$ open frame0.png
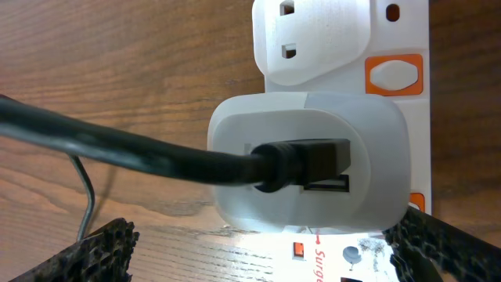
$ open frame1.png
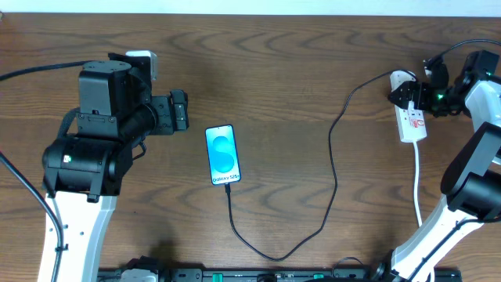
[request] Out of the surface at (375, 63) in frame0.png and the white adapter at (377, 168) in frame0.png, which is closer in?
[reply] white adapter at (377, 168) in frame0.png
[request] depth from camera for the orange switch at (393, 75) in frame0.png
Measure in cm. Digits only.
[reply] 9.6
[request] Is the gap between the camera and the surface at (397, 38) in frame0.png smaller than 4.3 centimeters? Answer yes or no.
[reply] no
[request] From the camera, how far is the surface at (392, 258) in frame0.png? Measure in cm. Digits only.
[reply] 9.0
